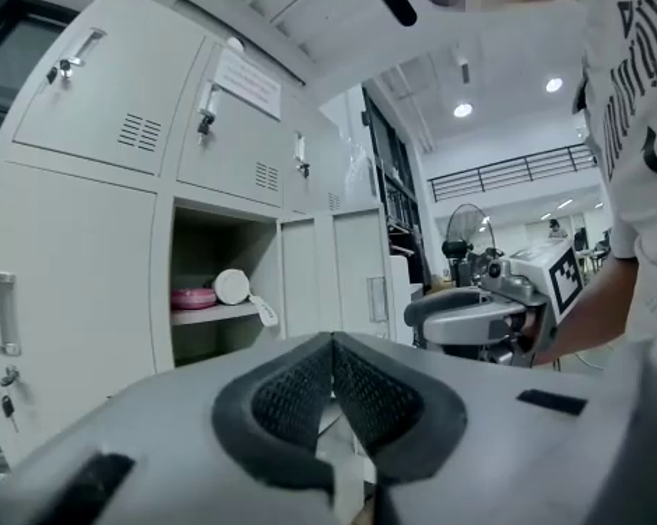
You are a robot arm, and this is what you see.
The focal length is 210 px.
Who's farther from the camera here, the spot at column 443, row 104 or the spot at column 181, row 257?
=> the spot at column 443, row 104
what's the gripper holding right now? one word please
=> nothing
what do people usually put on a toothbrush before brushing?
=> toothpaste
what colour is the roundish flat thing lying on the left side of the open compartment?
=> pink
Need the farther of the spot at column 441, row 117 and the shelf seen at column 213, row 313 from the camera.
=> the spot at column 441, row 117
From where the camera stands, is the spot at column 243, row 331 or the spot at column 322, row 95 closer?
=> the spot at column 243, row 331
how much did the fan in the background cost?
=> i can't tell what the fan cost from a photo.
